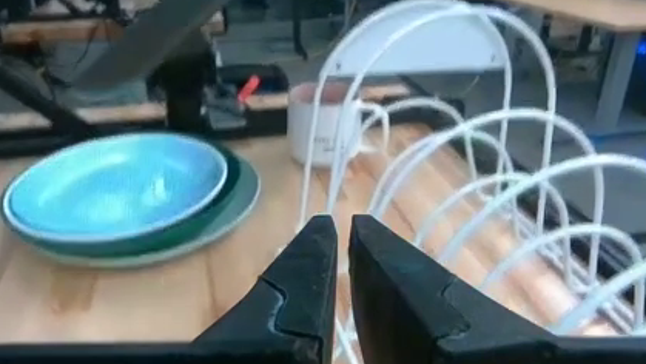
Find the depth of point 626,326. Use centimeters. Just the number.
41.1
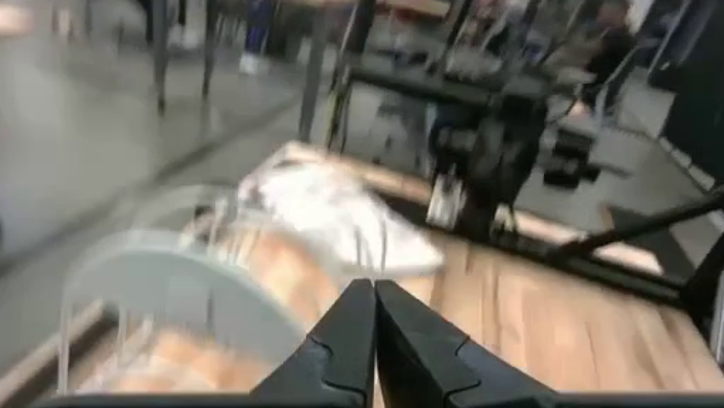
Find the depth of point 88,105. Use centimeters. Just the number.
292.5
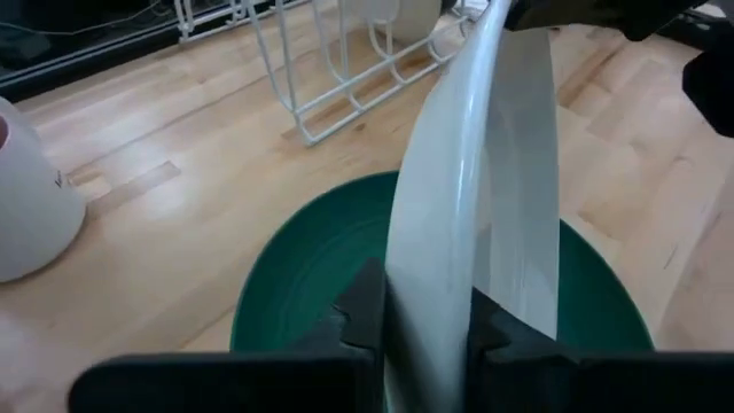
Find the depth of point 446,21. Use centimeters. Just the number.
54.1
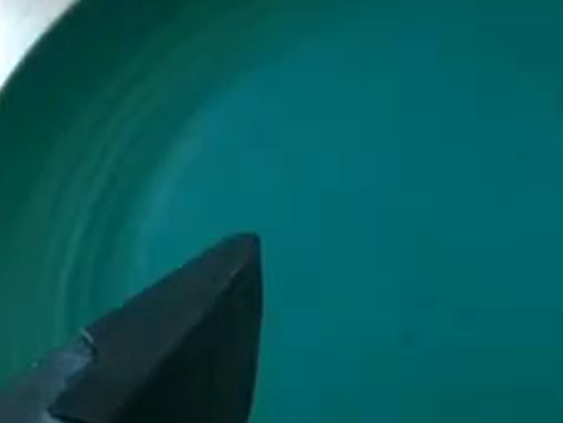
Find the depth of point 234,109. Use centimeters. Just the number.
26.5
